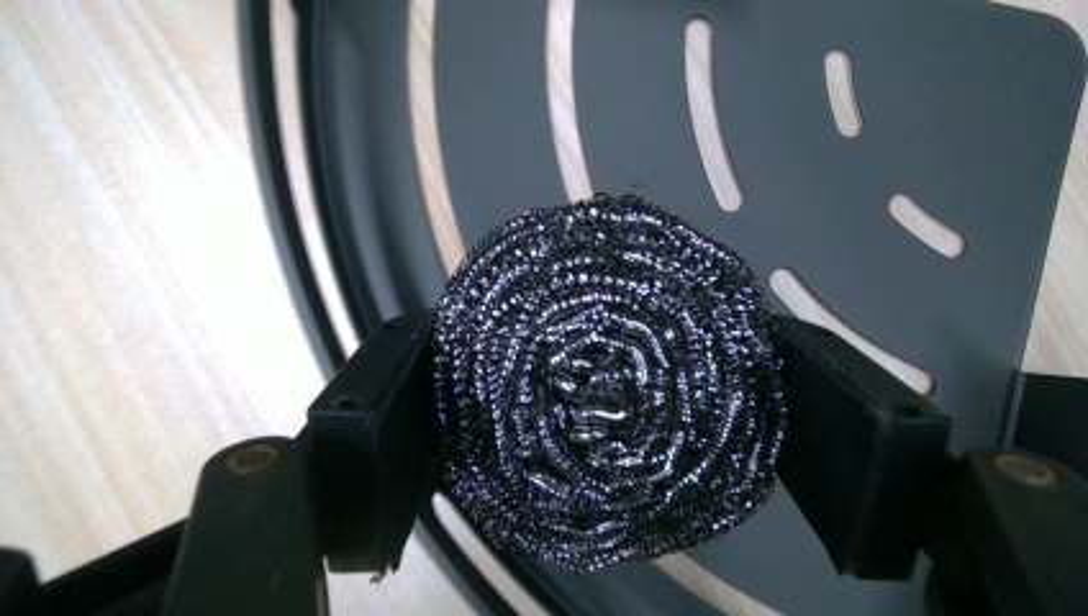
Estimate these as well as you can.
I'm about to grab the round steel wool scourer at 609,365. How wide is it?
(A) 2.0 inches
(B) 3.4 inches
A

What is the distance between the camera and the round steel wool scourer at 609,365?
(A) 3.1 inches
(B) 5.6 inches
A

